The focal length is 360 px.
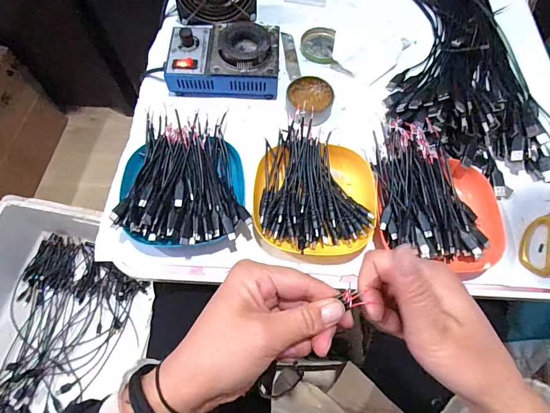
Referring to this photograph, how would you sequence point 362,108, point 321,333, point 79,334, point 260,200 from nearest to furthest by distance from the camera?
point 321,333 < point 260,200 < point 362,108 < point 79,334

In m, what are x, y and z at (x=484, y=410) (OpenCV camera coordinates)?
(0.127, 0.123, 0.218)

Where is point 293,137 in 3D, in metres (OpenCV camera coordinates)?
(0.022, -0.081, 0.427)

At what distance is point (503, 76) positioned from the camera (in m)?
0.501

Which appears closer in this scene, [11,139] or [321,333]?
[321,333]

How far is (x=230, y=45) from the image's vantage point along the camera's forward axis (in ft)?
1.543

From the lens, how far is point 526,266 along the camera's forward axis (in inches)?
16.11

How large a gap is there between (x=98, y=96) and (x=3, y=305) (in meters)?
0.636

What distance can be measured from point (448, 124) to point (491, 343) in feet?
1.006

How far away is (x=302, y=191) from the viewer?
41.4 centimetres

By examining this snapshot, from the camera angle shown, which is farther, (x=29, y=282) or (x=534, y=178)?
(x=29, y=282)

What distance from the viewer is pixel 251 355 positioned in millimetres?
217

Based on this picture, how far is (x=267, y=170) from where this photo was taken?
426 mm

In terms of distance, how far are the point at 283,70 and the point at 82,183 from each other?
78.4 cm

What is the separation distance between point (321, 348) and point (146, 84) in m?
0.440

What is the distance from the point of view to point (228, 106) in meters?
0.473

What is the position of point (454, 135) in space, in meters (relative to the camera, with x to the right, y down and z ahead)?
(0.229, -0.090, 0.460)

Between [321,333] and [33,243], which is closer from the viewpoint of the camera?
[321,333]

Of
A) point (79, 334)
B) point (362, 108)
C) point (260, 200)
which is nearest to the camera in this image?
point (260, 200)

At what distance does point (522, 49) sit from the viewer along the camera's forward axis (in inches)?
22.00

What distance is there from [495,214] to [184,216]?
347 millimetres

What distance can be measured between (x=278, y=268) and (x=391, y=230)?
191 millimetres

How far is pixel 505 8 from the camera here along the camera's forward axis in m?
0.583
